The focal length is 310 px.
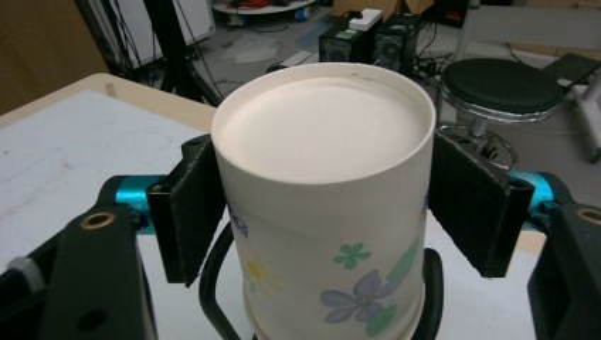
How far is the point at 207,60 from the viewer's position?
2.135 meters

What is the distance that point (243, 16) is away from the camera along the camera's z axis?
2.571 metres

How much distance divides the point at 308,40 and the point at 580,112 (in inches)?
65.74

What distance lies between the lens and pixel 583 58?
1.701 meters

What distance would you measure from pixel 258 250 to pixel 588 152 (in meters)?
1.755

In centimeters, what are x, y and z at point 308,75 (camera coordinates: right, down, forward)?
(0.3, -3.2, 10.4)

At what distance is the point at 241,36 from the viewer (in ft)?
7.959

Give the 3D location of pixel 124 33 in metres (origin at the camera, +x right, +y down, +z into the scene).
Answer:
(-0.589, -0.456, 1.021)

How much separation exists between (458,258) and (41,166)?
46.7 centimetres

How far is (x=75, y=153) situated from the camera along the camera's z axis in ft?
1.270

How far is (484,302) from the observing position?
0.224 metres

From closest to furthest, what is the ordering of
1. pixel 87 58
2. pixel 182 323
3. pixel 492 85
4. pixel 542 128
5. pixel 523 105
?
pixel 182 323, pixel 523 105, pixel 492 85, pixel 542 128, pixel 87 58

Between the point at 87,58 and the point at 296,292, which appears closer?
the point at 296,292

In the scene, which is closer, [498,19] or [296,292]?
[296,292]

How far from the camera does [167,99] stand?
0.500m

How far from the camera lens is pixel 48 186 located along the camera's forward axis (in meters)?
0.347

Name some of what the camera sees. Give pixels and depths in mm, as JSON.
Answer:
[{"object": "top cup", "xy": [326, 191], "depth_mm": 66}]

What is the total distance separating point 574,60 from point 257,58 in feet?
6.124
